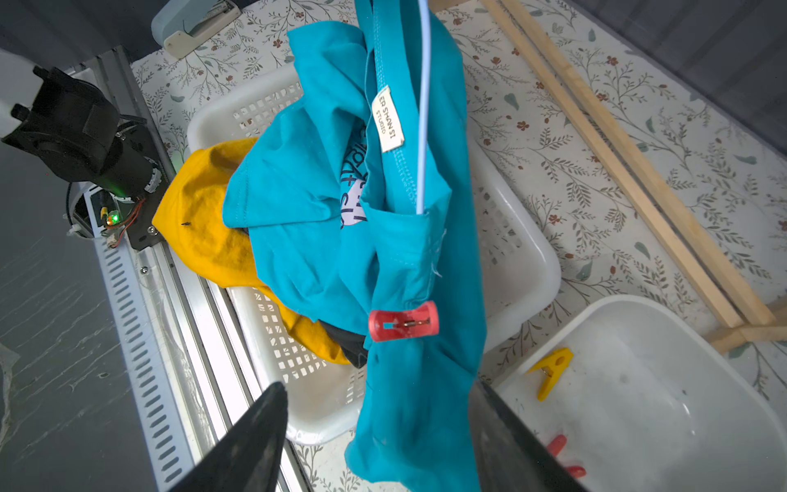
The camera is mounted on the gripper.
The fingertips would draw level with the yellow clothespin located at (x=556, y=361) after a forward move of 14.3 centimetres.
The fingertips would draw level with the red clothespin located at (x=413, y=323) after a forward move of 4.2 centimetres.
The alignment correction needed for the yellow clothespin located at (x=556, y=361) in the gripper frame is 17.9 centimetres to the right and 14.3 centimetres down.
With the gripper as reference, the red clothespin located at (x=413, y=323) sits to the right.
